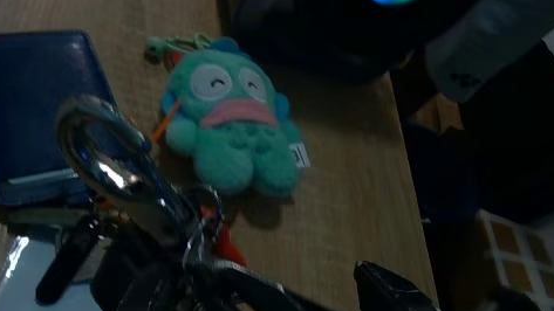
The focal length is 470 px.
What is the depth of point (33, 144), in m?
0.22
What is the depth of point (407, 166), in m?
0.37
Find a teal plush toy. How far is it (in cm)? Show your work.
Pixel: (232, 124)
Edges: (176, 67), (293, 189)
Apparent size = √((293 − 176)² + (189 − 67)²) = 169 px
True size ≈ 9.5 cm
Depth = focal length × true size / apparent size = 470 × 9.5 / 169 = 26.4 cm
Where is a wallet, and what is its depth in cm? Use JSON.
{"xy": [18, 76], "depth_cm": 23.4}
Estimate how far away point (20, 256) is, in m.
0.21
